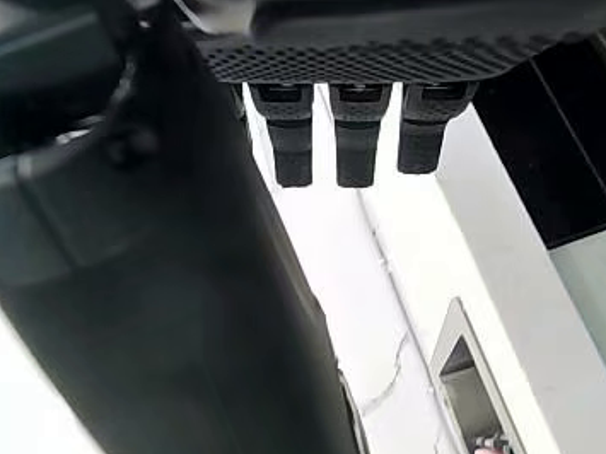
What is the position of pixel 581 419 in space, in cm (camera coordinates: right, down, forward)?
(12.5, 8.7, 23.1)

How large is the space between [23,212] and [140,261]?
0.037 feet

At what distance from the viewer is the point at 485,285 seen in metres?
0.260

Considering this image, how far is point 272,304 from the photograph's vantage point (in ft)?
0.203

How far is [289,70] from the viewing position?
84mm

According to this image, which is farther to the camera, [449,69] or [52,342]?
[449,69]

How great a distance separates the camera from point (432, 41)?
64 millimetres

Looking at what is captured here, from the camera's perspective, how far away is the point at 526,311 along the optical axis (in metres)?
0.251

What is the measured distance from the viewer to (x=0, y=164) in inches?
1.90

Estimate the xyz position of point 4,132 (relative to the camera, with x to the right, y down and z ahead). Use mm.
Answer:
(-31, -10, 54)

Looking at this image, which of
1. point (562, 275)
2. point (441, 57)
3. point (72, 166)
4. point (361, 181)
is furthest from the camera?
point (562, 275)

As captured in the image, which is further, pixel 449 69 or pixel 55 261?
pixel 449 69

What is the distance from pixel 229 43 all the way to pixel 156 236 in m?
0.027

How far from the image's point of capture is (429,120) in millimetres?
138

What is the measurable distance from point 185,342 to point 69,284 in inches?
0.53

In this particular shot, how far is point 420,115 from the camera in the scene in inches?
5.36

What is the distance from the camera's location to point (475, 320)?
0.297 m

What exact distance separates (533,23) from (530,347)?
0.222 m

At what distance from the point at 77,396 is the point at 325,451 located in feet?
0.107

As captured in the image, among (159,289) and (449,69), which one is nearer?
(159,289)

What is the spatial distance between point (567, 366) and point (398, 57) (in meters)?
0.218

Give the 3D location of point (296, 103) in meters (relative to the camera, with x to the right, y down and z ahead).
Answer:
(-0.002, -0.032, 0.133)

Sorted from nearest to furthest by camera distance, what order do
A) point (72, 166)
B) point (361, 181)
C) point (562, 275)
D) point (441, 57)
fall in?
point (72, 166)
point (441, 57)
point (361, 181)
point (562, 275)
